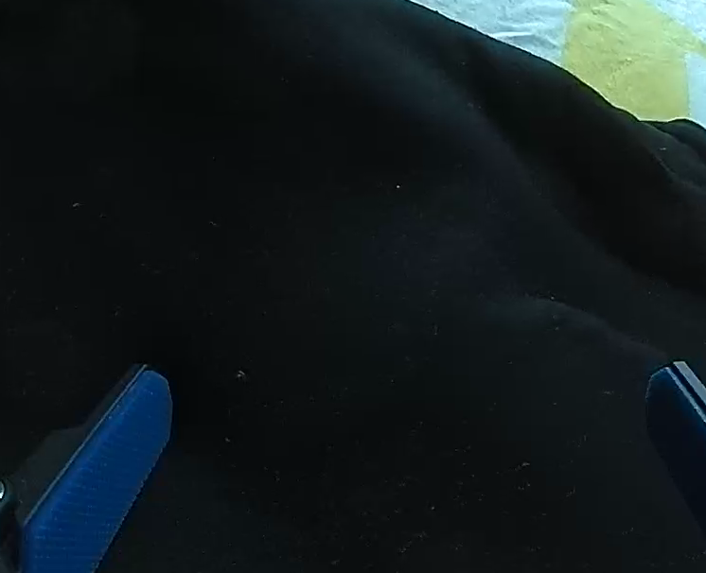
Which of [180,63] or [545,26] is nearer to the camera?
[180,63]

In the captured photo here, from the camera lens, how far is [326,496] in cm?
11.7

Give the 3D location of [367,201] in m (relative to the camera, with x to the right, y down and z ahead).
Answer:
(0.004, -0.020, 0.140)

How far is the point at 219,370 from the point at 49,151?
6.0 centimetres

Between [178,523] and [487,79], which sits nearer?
[178,523]

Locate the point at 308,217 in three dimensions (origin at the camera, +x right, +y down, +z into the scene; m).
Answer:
(-0.010, -0.016, 0.134)

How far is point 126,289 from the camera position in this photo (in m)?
0.116

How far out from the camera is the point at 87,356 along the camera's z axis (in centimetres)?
11.1

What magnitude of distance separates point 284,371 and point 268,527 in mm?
33

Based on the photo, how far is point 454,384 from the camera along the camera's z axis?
0.132m

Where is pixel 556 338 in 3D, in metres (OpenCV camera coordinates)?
(0.053, 0.014, 0.147)

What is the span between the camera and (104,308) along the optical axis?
11.4cm

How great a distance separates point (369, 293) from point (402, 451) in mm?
36

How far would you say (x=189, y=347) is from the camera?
0.387ft

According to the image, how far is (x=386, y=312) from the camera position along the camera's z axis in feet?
0.434

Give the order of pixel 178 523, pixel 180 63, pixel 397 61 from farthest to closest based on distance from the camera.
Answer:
pixel 397 61 > pixel 180 63 > pixel 178 523

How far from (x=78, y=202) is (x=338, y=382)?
0.068 m

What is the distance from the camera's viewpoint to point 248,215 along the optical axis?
0.129m

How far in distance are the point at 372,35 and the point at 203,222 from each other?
71 millimetres

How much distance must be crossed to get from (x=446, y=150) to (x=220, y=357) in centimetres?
8.0

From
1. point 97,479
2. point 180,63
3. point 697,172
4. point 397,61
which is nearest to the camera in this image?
point 97,479

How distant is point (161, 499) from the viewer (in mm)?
106

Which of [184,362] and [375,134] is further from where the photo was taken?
[375,134]
